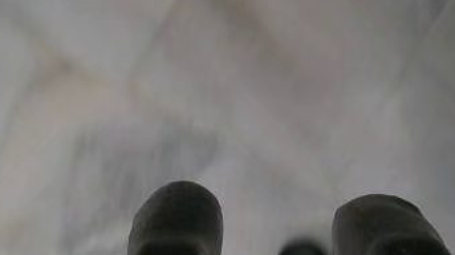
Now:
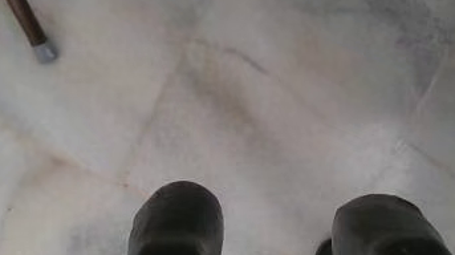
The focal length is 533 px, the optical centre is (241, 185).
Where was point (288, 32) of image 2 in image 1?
out of view
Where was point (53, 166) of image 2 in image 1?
[63, 70]
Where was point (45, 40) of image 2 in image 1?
out of view
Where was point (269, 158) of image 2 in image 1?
[279, 73]
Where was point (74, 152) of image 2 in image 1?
[85, 56]
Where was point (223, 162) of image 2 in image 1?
[233, 74]
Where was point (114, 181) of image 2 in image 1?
[123, 87]
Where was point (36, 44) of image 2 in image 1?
out of view
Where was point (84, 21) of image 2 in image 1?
out of view
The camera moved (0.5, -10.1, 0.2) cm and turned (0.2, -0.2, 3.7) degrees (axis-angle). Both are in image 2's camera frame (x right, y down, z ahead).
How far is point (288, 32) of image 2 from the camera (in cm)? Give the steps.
Same point in image 1: out of view, so can't triangulate
Depth ≈ 62.2 cm
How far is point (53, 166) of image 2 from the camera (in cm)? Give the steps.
Same point in image 1: (63, 70)
Lens distortion: small
With the camera's turn undone = (63, 70) rotated by (-0.2, 0.2, -3.7) degrees = (58, 84)
Disparity in y = 84 - 166 = -82 px
Pixels from centre = 84 - 185 = -101 px
Depth = (focal length * move down - pixels from centre * move ahead) / disparity = (533 * (-10.1) - (-101) * 0.2) / (-82) = (-5383.3 - (-20.2)) / (-82) = -5363.1 / (-82) = 65.4 cm
